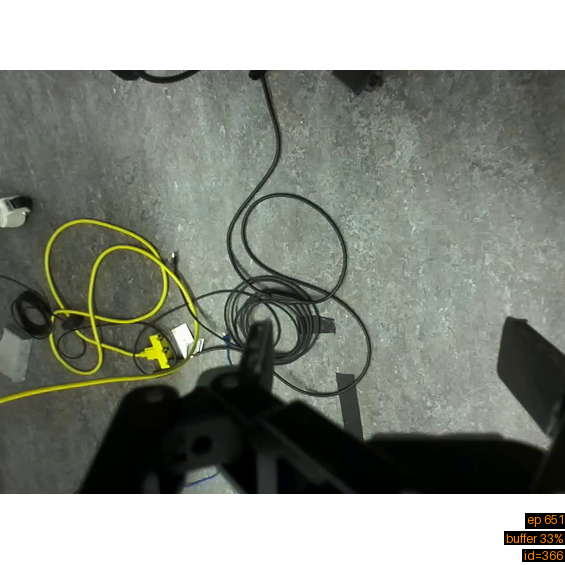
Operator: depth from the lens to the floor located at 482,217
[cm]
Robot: Around 87.9 centimeters
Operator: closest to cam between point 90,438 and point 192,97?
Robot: Point 192,97
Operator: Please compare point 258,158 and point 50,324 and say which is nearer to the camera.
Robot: Point 258,158
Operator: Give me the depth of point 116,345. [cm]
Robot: Around 138.9 centimeters
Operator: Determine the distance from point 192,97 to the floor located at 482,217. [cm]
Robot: Around 73.6 centimeters
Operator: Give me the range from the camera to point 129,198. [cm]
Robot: Around 122.6 centimeters
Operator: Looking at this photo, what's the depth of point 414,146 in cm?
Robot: Around 90.0 centimeters
